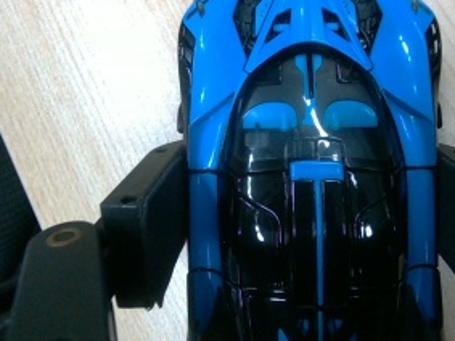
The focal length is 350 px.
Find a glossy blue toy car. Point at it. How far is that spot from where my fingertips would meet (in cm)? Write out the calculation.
Where the fingertips would meet: pixel (297, 168), depth ≈ 11.2 cm
Glossy blue toy car: pixel (309, 52), depth ≈ 7.8 cm
Ahead = object depth - fingertip depth = 7.8 - 11.2 = -3.4 cm
Right of the fingertips ≈ 0.0 cm
Down from the fingertips ≈ -2.8 cm
Total distance = √(ahead² + right² + down²) = √((-3.4)² + 0.0² + (-2.8)²) = 4.4 cm
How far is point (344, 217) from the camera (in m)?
0.07
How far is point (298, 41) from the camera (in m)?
0.08
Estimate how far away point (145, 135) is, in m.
0.11
